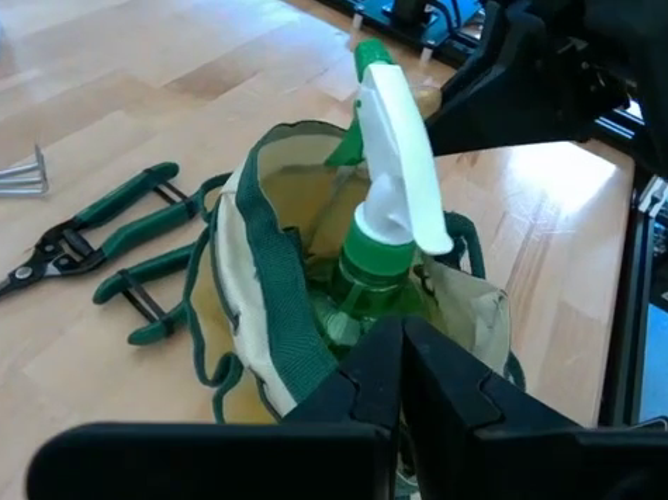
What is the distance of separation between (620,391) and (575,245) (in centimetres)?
15.2

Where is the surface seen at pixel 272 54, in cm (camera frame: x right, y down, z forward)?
(-7.1, -22.8, 53.4)

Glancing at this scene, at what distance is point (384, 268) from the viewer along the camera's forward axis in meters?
0.197

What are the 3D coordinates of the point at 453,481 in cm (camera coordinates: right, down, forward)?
(1.7, 3.3, 6.4)

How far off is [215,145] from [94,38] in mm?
198

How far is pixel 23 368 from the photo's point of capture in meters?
0.266

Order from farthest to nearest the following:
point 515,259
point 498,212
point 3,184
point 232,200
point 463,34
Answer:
1. point 463,34
2. point 498,212
3. point 515,259
4. point 3,184
5. point 232,200

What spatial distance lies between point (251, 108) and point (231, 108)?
0.019m

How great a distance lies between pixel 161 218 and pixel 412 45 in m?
0.434

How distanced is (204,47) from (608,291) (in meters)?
0.487

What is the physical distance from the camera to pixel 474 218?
0.426 metres

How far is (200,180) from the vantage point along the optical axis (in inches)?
15.19

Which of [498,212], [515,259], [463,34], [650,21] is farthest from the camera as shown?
[463,34]

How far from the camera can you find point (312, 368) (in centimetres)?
17.1

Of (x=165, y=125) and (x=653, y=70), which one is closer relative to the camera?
(x=653, y=70)

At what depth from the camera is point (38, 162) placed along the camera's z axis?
358 millimetres

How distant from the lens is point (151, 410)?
26.5cm

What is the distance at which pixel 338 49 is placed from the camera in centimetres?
57.2

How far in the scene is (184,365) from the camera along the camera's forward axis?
28.5cm

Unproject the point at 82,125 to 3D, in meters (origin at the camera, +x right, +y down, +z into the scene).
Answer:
(-0.215, -0.107, 0.398)

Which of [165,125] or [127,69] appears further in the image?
[127,69]

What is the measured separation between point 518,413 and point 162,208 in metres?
0.341

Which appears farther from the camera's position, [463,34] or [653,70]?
[463,34]
